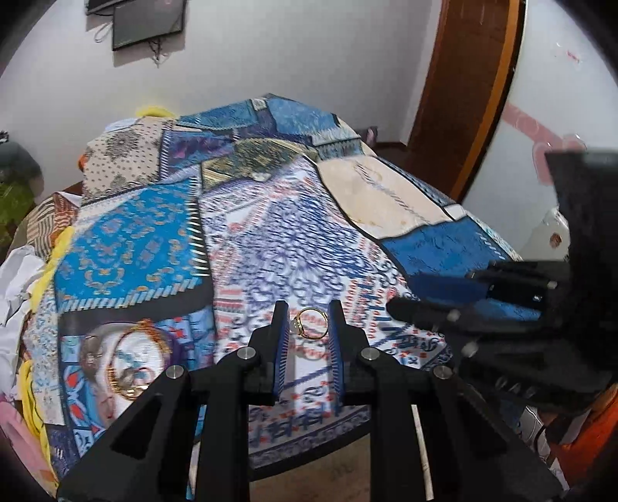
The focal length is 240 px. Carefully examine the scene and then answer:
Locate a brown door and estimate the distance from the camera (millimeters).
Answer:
(464, 89), 1198 millimeters

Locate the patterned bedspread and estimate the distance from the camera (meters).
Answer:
(270, 232), 0.217 meters

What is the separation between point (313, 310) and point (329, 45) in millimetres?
1688

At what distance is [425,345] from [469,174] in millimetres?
1228

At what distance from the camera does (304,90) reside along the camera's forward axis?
1.337m

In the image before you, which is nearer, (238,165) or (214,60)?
(238,165)

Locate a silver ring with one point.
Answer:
(91, 353)

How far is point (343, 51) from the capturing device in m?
1.195

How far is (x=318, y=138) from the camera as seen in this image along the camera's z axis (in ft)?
1.909

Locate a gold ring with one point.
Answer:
(311, 323)

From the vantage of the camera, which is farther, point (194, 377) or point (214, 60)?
point (214, 60)

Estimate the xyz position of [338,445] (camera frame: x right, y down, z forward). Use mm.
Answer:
(16, 108, 97)

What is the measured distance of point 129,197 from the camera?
0.396 metres

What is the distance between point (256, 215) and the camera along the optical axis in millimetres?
255

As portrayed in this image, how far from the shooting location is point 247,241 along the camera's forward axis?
23.7cm

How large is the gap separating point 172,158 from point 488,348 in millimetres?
649

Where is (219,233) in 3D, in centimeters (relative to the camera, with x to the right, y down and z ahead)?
(-10.5, -1.8, 26.4)

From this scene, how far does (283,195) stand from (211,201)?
10.0 centimetres

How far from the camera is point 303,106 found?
69.4cm

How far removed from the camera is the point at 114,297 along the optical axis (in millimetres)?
187

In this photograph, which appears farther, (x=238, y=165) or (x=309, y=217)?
(x=238, y=165)
